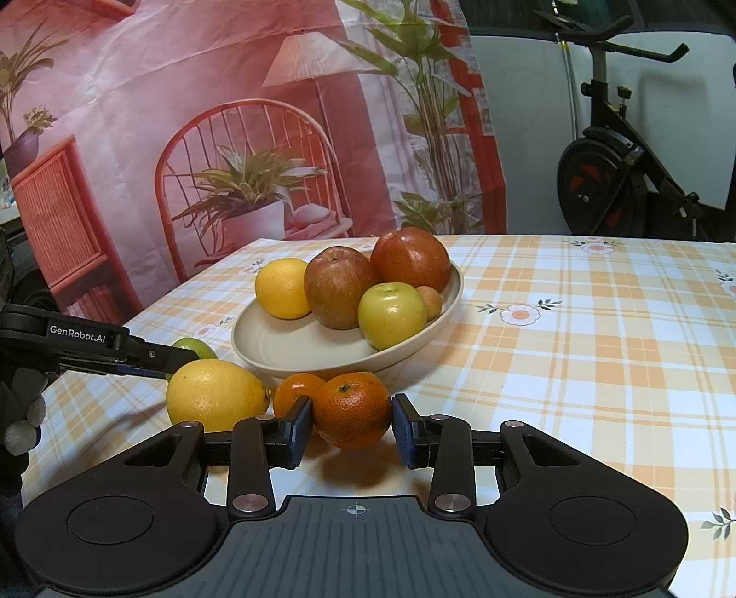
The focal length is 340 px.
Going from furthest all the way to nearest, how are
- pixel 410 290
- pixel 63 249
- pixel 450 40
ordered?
1. pixel 450 40
2. pixel 63 249
3. pixel 410 290

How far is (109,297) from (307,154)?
0.552m

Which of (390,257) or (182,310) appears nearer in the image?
(390,257)

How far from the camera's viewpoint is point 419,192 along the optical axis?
832mm

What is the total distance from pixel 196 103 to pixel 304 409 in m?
0.722

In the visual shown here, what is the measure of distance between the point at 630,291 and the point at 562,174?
47.74 inches

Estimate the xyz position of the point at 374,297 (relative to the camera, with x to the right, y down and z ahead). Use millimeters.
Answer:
(14, -15, 224)

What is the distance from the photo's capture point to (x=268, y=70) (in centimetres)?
57.9

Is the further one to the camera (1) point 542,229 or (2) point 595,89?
(1) point 542,229

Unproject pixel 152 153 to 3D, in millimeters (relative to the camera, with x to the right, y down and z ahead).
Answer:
(-417, -351, 564)

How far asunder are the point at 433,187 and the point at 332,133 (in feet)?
0.998

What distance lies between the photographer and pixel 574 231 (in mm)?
1162

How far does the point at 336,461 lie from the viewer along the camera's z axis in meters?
0.173

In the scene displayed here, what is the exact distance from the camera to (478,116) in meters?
0.790

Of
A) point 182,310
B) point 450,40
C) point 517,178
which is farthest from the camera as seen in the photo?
point 517,178

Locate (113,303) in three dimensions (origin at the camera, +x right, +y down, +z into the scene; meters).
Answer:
(-0.544, -0.040, 0.646)

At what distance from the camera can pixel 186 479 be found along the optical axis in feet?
0.216

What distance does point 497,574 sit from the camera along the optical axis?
0.038 meters

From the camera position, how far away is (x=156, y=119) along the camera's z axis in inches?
21.10

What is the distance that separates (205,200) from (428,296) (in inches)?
23.67

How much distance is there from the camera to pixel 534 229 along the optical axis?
133.9cm

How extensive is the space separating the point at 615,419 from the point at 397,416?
0.122 meters
